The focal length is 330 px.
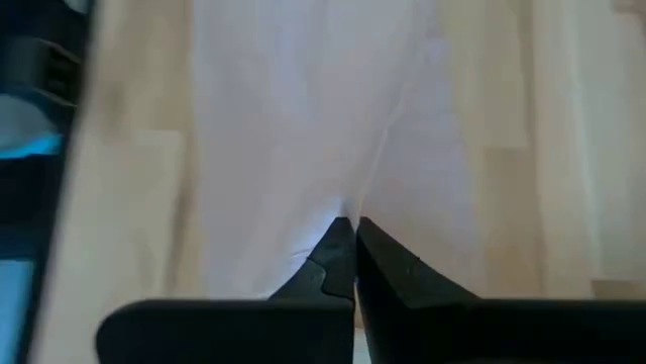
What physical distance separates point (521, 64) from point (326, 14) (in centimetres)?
18.5

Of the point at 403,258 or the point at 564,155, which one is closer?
the point at 403,258

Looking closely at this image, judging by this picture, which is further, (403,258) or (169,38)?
(169,38)

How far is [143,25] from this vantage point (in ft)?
1.004

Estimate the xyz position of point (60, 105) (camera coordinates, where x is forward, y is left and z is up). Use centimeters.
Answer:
(28.1, 22.8, 6.7)

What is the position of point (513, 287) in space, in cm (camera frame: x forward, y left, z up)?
(26.4, -15.5, -8.5)

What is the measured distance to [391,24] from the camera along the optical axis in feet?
0.999

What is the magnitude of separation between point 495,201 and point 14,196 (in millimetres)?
410

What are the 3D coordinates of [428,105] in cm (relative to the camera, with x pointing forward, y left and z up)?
(29.1, -9.4, 6.8)

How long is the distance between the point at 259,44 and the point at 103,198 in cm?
19.3

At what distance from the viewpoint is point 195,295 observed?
0.266 meters

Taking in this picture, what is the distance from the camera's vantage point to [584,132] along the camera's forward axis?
0.936ft

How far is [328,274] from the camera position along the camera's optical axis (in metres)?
0.067

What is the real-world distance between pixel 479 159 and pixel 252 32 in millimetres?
234

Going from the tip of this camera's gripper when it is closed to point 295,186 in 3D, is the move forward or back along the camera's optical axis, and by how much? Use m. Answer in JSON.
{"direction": "forward", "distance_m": 0.170}

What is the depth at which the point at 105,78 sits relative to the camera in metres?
0.297

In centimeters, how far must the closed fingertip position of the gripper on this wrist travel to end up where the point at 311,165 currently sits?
17.7

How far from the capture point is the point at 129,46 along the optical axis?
303 mm

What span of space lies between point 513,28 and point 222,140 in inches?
11.27

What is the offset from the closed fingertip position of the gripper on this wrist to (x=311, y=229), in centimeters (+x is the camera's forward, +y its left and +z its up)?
(16.4, 2.0, -2.0)

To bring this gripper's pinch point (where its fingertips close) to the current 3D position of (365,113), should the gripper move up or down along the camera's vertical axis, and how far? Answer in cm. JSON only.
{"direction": "up", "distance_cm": 7.9}

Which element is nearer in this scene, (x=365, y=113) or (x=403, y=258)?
(x=403, y=258)

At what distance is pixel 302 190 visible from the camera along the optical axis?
0.915 feet

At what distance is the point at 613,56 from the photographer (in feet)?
0.976

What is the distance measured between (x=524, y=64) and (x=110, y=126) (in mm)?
378
